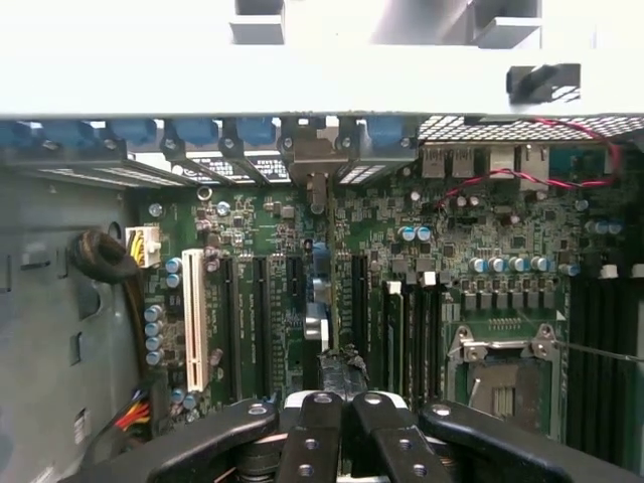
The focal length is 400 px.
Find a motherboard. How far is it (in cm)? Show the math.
Pixel: (437, 276)
Opposite edges: (145, 284), (568, 293)
Apparent span = √((568 − 145)² + (293 − 284)²) = 423 px
Physical span ≈ 27.3 cm
Depth = focal length × physical span / apparent span = 400 × 27.3 / 423 = 25.8 cm
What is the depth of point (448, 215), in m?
0.250
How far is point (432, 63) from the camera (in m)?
0.097
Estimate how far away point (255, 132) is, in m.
0.128
